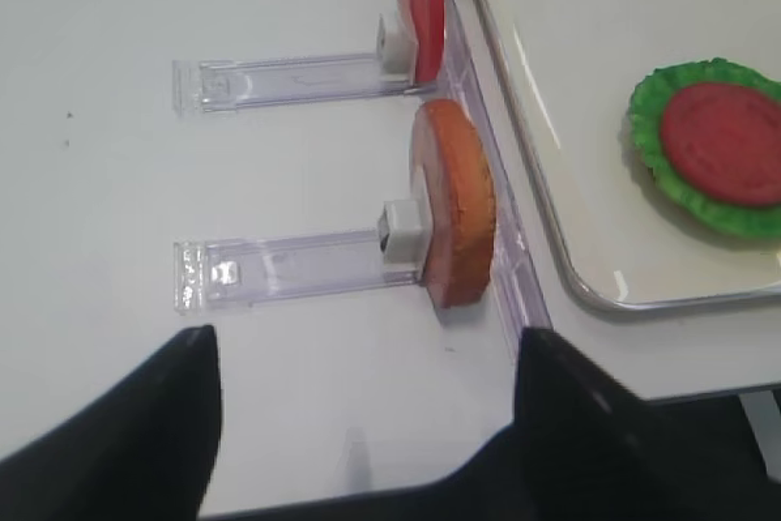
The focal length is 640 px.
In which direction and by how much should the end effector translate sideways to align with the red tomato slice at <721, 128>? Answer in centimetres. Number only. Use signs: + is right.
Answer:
20.0
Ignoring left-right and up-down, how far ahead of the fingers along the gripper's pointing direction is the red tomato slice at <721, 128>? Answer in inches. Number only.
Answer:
9.6
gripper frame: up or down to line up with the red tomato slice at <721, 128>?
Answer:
down
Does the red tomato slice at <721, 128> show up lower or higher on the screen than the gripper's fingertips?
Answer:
higher
